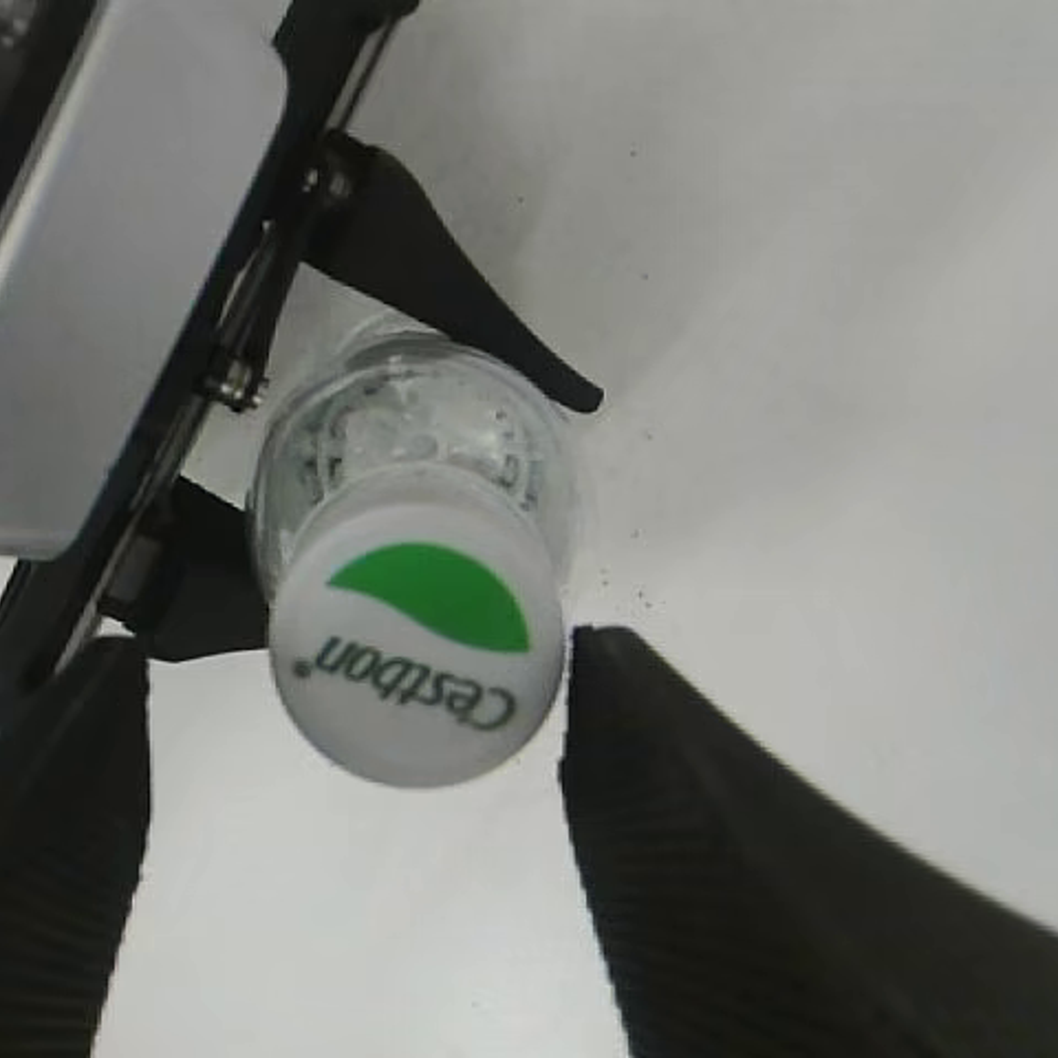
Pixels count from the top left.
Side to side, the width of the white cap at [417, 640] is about 3.1cm.
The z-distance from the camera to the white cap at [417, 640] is 11.2cm.
